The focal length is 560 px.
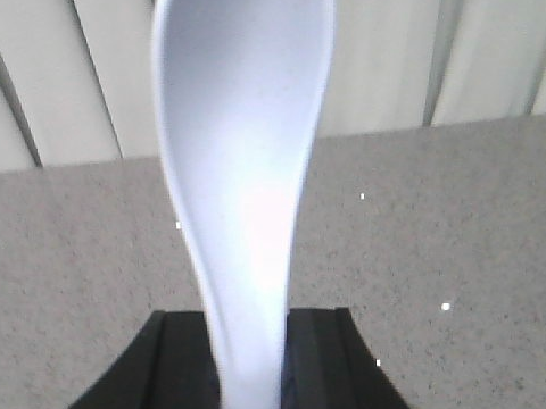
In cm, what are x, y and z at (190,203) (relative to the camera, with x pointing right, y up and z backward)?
(-1.5, 0.0, -10.3)

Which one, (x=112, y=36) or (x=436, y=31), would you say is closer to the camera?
(x=112, y=36)

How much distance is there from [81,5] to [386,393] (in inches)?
21.20

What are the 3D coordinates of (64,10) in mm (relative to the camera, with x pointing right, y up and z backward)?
(-203, 189, -541)

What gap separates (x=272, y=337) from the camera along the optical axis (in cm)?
10.2

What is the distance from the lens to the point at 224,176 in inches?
4.21

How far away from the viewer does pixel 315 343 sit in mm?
102

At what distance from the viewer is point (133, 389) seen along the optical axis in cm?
8.3

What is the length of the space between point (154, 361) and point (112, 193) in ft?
1.842

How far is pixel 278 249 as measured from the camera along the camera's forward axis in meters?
0.106

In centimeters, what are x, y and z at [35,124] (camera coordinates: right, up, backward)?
(-26.9, 9.1, -62.9)

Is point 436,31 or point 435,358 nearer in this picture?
point 435,358

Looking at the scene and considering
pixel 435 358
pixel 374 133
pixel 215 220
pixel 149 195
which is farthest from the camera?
pixel 374 133

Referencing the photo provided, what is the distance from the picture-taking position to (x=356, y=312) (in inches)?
19.62

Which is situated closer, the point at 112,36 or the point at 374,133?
the point at 112,36

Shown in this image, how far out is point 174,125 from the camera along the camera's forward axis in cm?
10.2

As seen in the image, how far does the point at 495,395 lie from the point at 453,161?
0.289m

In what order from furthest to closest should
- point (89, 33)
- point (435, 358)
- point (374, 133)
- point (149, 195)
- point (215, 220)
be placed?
point (374, 133) > point (149, 195) > point (89, 33) > point (435, 358) > point (215, 220)

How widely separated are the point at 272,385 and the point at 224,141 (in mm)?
46

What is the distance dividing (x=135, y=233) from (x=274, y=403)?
50.5 centimetres

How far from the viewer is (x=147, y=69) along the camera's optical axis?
23.45 inches

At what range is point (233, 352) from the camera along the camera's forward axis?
0.100 meters

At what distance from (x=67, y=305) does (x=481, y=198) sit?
16.92 inches
